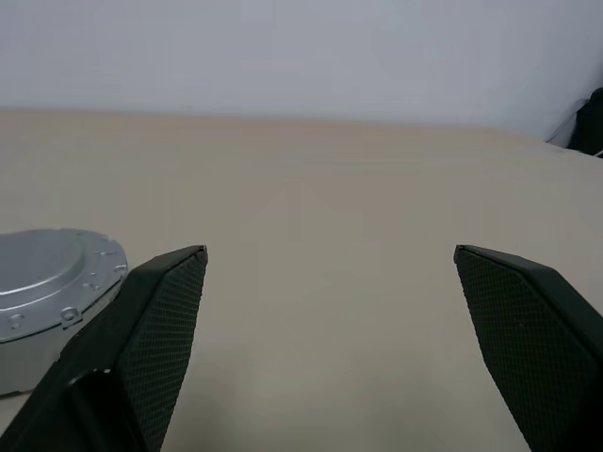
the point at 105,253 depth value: 19.3 cm.
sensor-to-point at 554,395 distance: 6.4 cm.
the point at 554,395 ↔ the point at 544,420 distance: 0.6 cm.
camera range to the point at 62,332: 15.0 cm.
